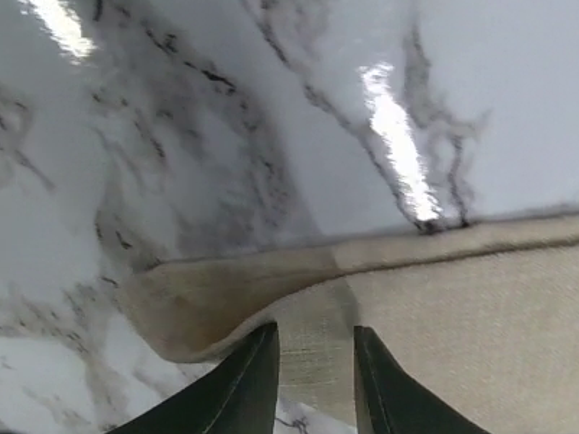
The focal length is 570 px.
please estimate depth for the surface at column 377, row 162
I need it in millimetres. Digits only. 130
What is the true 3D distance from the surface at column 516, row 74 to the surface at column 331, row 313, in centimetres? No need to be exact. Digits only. 7
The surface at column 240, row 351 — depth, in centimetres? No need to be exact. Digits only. 12
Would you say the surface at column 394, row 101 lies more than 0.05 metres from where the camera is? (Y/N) Y
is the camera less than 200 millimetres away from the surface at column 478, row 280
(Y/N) Y
